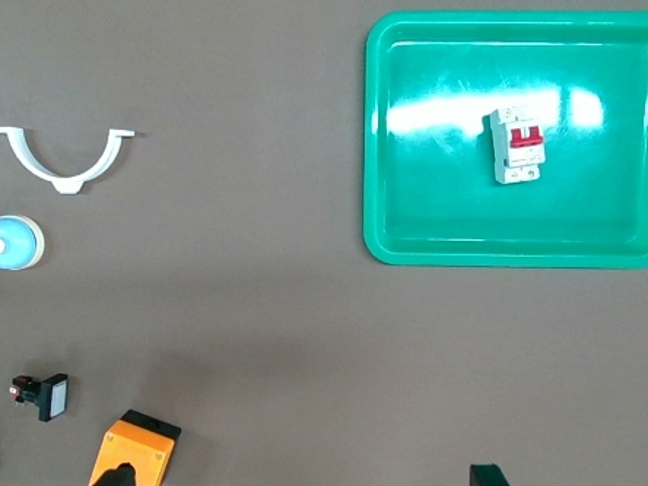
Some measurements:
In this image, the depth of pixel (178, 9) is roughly 24.8 in.
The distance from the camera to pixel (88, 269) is 26.4 in.
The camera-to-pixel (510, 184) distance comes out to 24.5 in.
